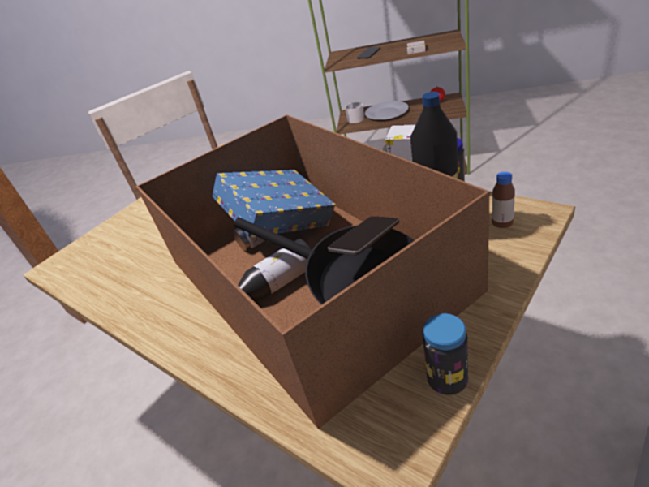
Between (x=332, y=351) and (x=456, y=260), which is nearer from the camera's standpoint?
(x=332, y=351)

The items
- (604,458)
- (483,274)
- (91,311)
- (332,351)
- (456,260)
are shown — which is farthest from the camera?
(604,458)

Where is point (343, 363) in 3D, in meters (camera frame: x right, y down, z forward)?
(0.028, 0.176, 0.688)

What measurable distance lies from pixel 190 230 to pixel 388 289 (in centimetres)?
61.6

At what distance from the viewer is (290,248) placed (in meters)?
0.92

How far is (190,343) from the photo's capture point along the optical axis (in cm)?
91.5

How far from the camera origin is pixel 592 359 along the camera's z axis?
147.0cm

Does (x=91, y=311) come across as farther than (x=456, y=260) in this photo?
Yes

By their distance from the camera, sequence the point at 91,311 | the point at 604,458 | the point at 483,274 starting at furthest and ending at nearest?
the point at 604,458 > the point at 91,311 > the point at 483,274

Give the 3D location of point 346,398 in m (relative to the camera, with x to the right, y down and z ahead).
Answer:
(0.035, 0.243, 0.731)

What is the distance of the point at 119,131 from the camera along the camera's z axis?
1.77m

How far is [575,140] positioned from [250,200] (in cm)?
217.7

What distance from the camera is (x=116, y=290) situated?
3.610 ft

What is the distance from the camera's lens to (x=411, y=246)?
0.67 metres

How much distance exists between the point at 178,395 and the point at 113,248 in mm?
688

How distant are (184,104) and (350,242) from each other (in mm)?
1305

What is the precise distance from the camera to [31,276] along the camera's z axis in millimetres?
1221

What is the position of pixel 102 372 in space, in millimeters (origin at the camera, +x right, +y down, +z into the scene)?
(-873, 509, 1843)

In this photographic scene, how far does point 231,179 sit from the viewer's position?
1028 mm

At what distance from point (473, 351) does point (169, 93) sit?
5.126ft

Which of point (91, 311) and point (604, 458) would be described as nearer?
point (91, 311)

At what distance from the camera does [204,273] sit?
2.775 feet

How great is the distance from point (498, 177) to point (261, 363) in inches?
23.22
